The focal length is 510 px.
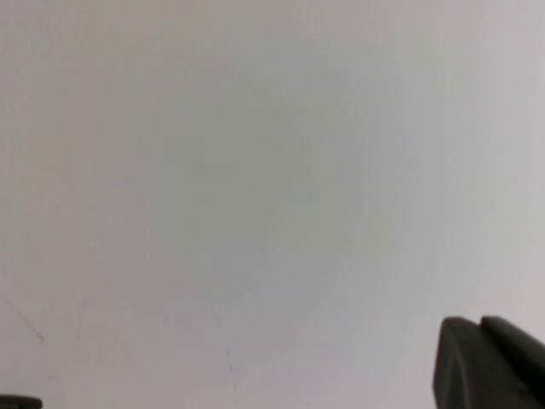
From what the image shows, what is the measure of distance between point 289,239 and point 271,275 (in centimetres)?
4.3

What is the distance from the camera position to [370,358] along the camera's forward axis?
1.801 ft

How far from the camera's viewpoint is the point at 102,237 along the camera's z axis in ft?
1.689

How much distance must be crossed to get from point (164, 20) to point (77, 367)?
0.356 m

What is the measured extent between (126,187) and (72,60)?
12.5 centimetres

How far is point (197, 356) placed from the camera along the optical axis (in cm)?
54.0

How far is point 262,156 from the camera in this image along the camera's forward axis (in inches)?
19.85

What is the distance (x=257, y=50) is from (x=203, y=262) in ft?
0.696

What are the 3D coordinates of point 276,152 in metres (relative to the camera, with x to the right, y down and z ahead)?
(0.006, -0.061, 0.504)

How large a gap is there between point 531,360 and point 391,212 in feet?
1.416

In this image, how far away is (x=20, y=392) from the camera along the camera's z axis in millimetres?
536

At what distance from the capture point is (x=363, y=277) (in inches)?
20.91

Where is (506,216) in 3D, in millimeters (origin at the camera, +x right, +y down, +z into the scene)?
(237, 1, 524)

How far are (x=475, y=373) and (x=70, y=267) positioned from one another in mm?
488

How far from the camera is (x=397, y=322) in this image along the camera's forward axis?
21.33 inches

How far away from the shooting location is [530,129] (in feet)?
1.665

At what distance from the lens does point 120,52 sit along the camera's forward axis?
0.484 meters

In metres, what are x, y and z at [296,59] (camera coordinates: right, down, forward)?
(0.025, -0.148, 0.489)
